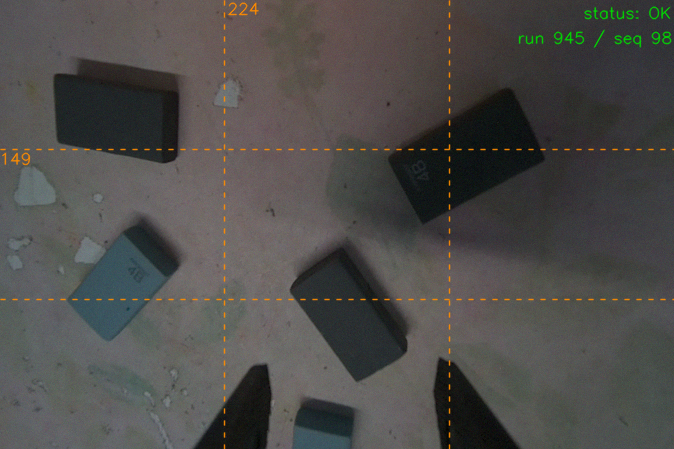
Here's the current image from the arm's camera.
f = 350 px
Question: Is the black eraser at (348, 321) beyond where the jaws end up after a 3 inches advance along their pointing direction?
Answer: nope

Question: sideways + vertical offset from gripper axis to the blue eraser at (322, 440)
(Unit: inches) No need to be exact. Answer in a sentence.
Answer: You point straight at the blue eraser at (322, 440) after moving 0 inches to the left and 3 inches down.

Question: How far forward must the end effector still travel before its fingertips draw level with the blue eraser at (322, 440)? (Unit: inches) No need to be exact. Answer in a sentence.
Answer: The remaining forward travel before the fingers are even with the blue eraser at (322, 440) is 1 inch.

